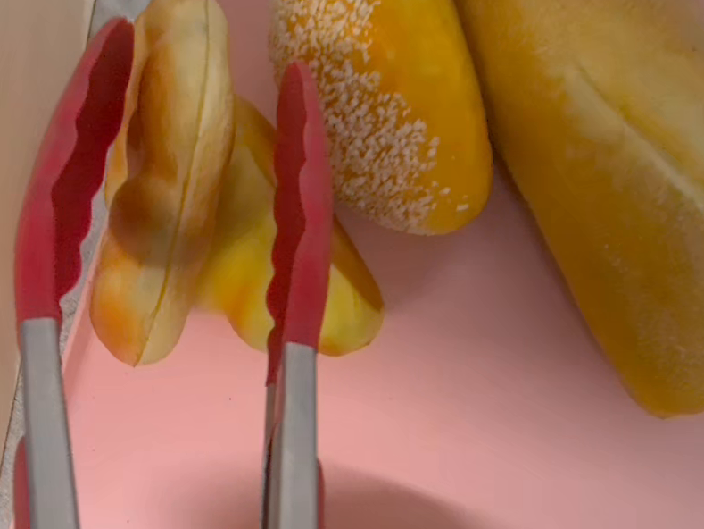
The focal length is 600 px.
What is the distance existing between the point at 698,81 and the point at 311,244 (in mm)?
141

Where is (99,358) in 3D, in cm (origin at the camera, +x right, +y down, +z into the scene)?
(-10.2, 3.4, 22.8)

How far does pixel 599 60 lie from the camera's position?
208 millimetres

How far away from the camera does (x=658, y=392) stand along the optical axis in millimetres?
215

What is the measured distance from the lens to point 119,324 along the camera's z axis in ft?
0.537

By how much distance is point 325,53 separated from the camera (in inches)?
7.87

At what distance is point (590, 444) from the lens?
0.236m

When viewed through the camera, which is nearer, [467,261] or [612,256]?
[612,256]

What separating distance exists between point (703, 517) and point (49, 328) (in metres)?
0.230

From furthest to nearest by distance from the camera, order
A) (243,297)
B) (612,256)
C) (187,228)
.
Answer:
(612,256) > (243,297) > (187,228)

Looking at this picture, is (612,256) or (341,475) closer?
(612,256)

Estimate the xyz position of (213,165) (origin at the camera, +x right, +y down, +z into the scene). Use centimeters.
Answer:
(-3.5, -2.3, 15.4)

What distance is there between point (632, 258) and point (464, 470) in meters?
0.082

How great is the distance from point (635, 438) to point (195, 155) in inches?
7.08

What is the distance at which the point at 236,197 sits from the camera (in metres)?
0.177

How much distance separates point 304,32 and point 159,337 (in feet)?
0.324

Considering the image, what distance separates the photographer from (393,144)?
19.9cm

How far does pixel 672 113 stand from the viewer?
20.8cm

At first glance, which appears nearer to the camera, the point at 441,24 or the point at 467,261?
the point at 441,24

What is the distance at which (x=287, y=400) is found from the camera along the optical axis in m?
0.094

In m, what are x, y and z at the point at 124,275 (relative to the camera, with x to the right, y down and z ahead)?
(-0.061, 0.002, 0.156)

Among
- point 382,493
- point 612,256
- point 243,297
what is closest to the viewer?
point 243,297

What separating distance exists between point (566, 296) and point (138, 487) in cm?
17.1
